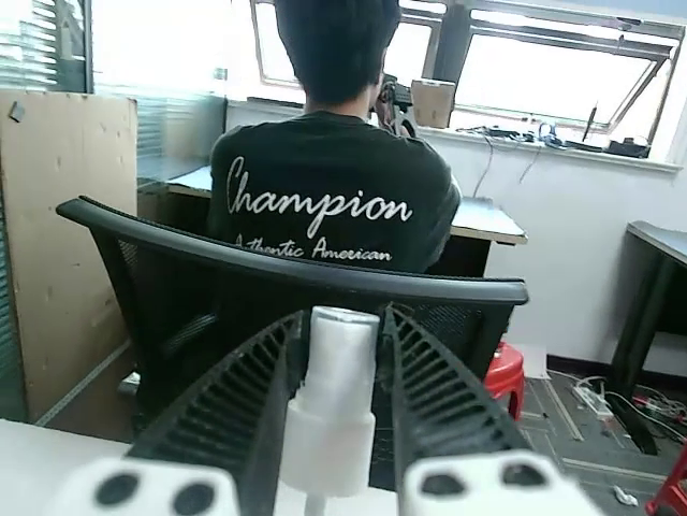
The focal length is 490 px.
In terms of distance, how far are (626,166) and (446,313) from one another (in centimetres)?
197.9

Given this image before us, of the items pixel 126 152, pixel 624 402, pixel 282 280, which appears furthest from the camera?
pixel 624 402

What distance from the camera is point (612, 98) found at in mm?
2122

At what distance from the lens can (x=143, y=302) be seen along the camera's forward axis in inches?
23.57

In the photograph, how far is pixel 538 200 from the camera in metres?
2.149

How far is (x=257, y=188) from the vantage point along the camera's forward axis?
0.798 metres

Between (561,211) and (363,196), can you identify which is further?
(561,211)

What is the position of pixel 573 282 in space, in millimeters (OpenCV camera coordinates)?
(1071, 132, 2217)

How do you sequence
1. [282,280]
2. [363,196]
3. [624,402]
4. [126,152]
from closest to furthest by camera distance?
[282,280] < [363,196] < [126,152] < [624,402]

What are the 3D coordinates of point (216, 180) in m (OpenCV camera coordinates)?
(-0.213, -0.128, 0.853)

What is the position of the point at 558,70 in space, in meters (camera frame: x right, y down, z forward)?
(0.958, -0.791, 2.119)

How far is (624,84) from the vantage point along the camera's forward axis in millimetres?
2100

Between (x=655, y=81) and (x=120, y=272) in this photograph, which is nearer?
(x=120, y=272)

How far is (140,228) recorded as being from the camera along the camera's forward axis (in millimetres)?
504

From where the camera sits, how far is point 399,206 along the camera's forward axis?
0.782m

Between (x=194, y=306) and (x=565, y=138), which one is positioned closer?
(x=194, y=306)

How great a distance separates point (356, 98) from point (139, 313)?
0.482m

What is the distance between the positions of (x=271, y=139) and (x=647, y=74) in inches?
77.82

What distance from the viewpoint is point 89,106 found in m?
1.158

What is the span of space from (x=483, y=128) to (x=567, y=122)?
0.369 metres

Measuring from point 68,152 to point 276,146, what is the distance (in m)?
0.597

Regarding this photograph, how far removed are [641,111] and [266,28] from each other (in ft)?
5.458

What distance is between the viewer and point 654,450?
174.1cm
